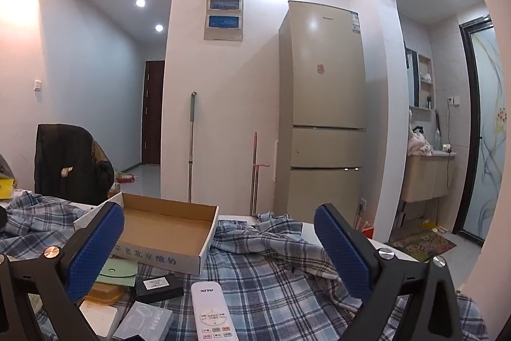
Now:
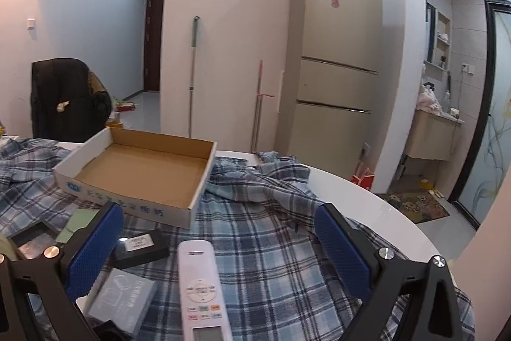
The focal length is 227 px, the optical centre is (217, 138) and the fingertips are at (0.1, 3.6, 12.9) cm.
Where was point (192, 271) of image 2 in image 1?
[204, 303]
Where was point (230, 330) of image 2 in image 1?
out of view
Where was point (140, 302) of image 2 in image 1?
[161, 326]
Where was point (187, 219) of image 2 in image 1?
[197, 265]
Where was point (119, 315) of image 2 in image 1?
[143, 335]
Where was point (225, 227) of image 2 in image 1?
[230, 273]
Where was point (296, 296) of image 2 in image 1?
[296, 320]
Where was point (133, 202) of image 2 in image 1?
[149, 252]
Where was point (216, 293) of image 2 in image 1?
[226, 318]
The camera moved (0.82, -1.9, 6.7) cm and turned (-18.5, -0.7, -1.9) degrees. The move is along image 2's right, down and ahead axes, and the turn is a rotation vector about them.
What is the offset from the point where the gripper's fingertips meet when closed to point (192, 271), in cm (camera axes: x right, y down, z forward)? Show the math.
In image 1: (204, 303)
Lens distortion: too large to triangulate
Depth ≈ 20.4 cm
Right of the camera ≈ -2.6 cm
Down from the camera ≈ 13.7 cm
From the fingertips = (right, down, depth) − fingertips = (-2.6, 13.7, 20.4) − (0.1, 3.6, 12.9) = (-2.7, 10.1, 7.5) cm
Would closing now pinch that exact spot? no
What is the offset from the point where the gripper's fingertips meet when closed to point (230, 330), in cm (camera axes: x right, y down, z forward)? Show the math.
In image 1: out of view, so can't triangulate
Depth ≈ 14.5 cm
Right of the camera ≈ 1.1 cm
Down from the camera ≈ 16.7 cm
From the fingertips = (right, down, depth) − fingertips = (1.1, 16.7, 14.5) − (0.1, 3.6, 12.9) = (1.0, 13.1, 1.6) cm
Would closing now pinch that exact spot? no
